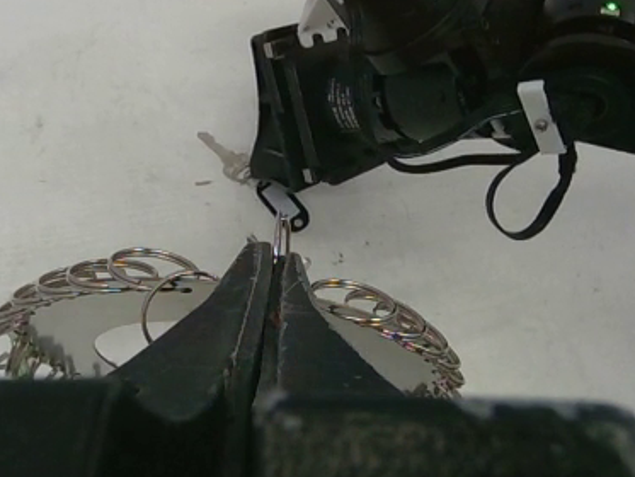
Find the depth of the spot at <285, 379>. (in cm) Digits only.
7.9
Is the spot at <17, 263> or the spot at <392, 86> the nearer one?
spot at <392, 86>
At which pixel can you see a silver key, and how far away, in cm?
<232, 164>, 49.5 cm
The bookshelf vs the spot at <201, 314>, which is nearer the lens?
Can't see any bookshelf
